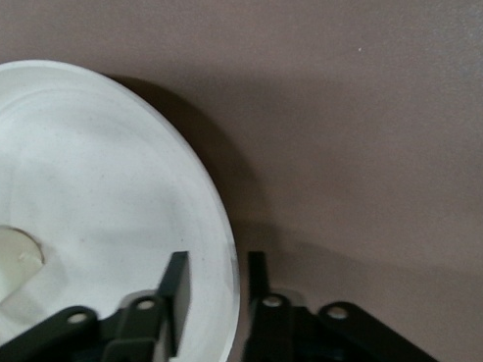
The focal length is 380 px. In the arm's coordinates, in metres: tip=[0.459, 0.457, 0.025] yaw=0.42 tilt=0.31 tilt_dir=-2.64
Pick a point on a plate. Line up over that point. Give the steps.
Plate: at (45, 148)
Where the gripper would land: (223, 264)
Offset right in the picture ≈ -0.101 m
Offset up in the picture ≈ 0.048 m
Picture right, in the arm's axes = (cos(yaw), sin(yaw)) = (cos(0.42), sin(0.42)) = (0.913, 0.408)
Picture up, in the arm's axes = (-sin(yaw), cos(yaw)) = (-0.408, 0.913)
Move = offset right · picture right + offset up · picture up = -0.101 · (0.913, 0.408) + 0.048 · (-0.408, 0.913) = (-0.112, 0.003) m
New position = tip + move = (0.459, 0.457) + (-0.112, 0.003) = (0.347, 0.460) m
Length of the move = √((-0.112)² + 0.003²) = 0.112 m
Lined up to begin with (within 0.02 m)? 0.112 ≥ 0.02, so no
